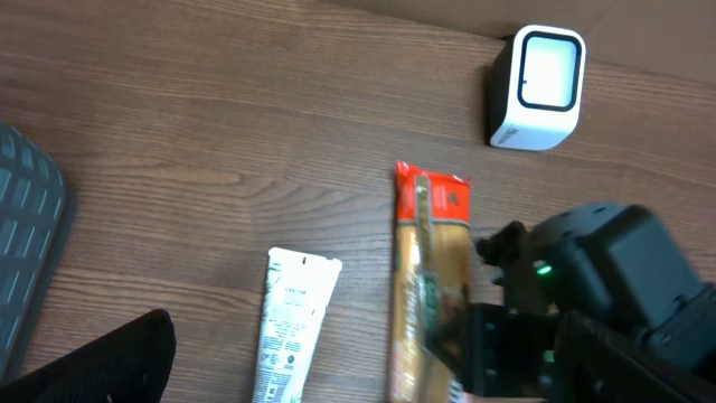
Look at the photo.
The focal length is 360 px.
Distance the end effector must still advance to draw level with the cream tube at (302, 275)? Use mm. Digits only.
227
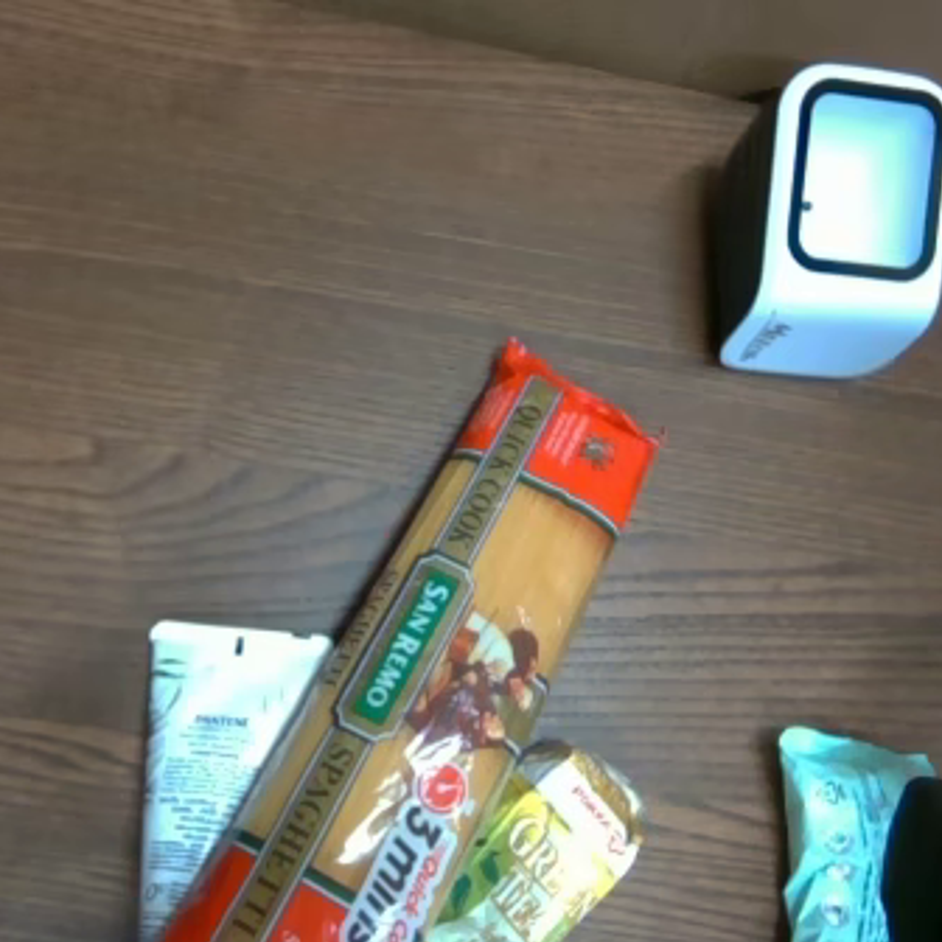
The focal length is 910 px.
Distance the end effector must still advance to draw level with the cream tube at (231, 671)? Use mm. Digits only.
233
